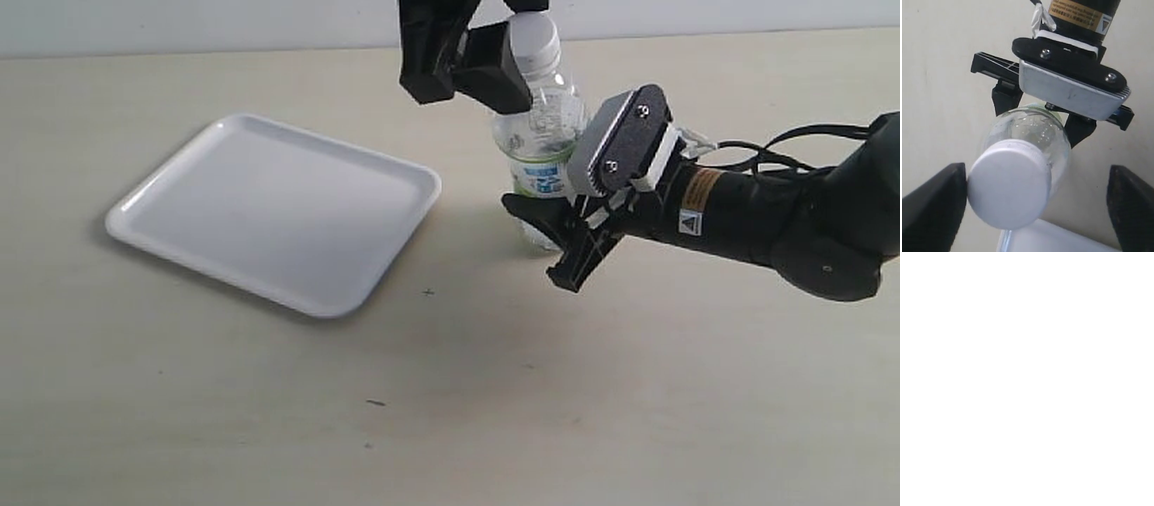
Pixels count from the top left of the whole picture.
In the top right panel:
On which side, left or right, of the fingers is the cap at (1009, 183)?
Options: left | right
left

